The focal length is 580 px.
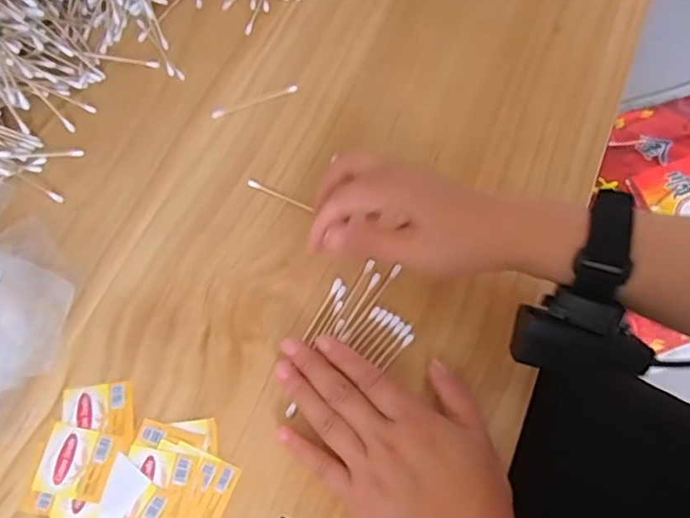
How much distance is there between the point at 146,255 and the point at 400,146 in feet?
0.669

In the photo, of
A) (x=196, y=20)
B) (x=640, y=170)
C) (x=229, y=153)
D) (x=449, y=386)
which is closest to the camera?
(x=449, y=386)

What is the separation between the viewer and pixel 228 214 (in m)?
0.416

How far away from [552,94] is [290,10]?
23.1 centimetres

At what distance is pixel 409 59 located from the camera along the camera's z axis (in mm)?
476

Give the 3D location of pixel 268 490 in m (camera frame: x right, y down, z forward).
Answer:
(-0.047, 0.140, 0.353)

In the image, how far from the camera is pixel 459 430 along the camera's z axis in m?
0.344

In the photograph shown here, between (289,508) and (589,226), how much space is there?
0.239m

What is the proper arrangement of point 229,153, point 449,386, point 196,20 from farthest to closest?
point 196,20 > point 229,153 > point 449,386

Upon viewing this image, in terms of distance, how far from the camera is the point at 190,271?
1.306ft

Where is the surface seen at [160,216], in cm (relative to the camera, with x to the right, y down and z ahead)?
(-13.3, -3.1, 41.2)

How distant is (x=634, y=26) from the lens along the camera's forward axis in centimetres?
50.4

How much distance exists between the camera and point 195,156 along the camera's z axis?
43.3cm

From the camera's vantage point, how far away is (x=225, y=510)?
13.71 inches

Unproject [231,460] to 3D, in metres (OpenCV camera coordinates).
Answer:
(-0.070, 0.124, 0.357)

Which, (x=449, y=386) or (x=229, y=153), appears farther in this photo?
(x=229, y=153)

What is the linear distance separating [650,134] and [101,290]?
3.499ft

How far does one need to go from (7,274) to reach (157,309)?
94 millimetres

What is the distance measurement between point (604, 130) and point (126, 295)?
15.09 inches

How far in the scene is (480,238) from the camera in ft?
1.055

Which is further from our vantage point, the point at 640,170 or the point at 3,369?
the point at 640,170

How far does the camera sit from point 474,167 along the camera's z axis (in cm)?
44.2

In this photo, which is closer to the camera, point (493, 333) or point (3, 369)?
point (3, 369)
